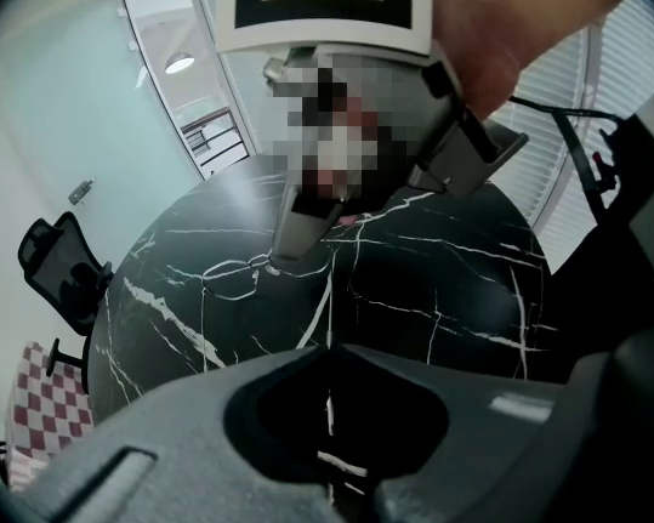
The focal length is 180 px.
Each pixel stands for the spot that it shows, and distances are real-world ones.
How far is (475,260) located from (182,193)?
180.4cm

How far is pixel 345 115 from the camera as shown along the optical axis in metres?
0.068

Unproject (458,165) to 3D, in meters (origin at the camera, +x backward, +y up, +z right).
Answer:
(-0.094, 0.061, 0.084)

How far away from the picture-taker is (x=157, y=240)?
32.3cm

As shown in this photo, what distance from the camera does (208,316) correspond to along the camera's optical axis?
0.577 ft

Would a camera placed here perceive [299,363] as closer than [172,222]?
Yes

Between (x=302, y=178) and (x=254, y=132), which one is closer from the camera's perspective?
(x=302, y=178)

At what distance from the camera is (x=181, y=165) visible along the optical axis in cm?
113.6

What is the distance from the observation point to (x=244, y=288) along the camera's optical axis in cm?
19.0

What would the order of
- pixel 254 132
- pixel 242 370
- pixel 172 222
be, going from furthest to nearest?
pixel 254 132, pixel 172 222, pixel 242 370

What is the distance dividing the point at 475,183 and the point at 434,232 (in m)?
0.088

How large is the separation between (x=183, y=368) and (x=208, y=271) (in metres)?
0.124

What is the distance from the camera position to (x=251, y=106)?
0.578m

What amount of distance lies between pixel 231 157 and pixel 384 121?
2277 mm

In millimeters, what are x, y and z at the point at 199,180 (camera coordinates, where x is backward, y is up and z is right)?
(-1310, 696, -1099)

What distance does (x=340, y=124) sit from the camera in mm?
72

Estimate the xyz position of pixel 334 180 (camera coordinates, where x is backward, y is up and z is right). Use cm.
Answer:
(-9.6, 4.5, 0.4)

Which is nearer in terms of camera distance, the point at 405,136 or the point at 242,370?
the point at 242,370

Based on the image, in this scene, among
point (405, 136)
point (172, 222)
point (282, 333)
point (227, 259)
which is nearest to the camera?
point (405, 136)

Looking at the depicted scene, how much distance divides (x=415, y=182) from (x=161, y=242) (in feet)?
1.499

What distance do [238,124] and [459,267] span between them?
3.146 ft

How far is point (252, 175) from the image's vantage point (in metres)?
0.396

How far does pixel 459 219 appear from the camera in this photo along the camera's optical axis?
0.612ft
